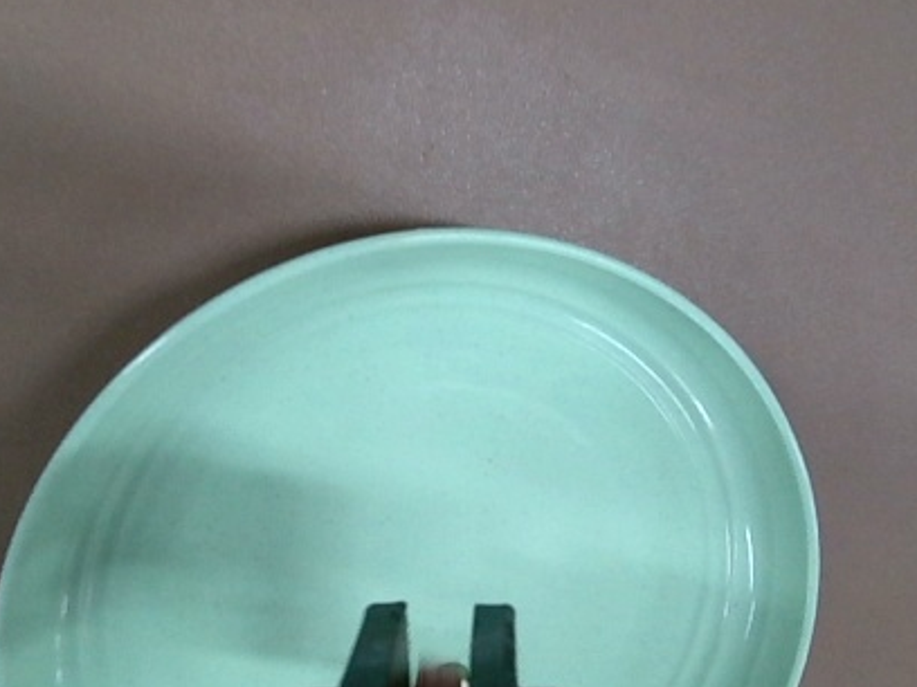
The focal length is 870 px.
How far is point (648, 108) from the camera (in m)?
0.221
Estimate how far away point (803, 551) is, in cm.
22.9
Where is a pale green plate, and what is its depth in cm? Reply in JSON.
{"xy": [439, 420], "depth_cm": 21.8}
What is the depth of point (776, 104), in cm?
23.0
